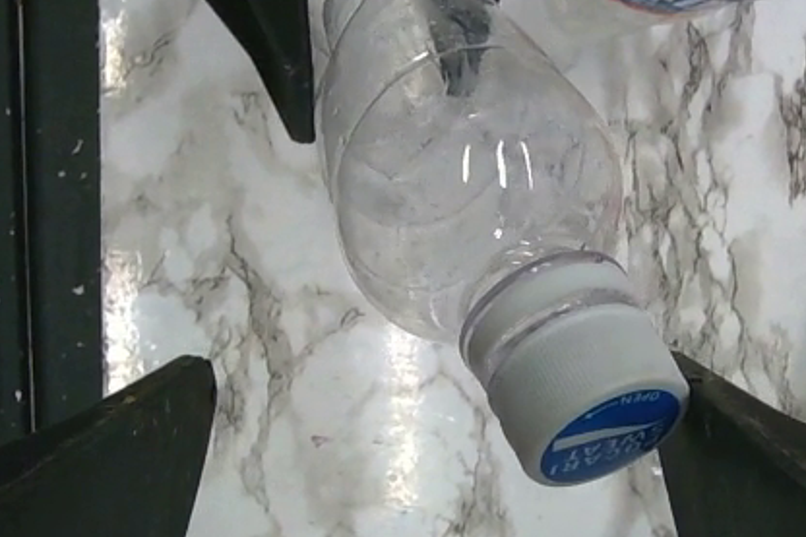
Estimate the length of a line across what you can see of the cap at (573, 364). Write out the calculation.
Real size ≈ 3.6 cm
Edge pixels: (529, 276), (623, 463)
Size in pixels = √((623 - 529)² + (463 - 276)²) = 209 px
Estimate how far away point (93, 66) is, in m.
0.36
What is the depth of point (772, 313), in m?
0.45
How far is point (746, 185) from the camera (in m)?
0.43
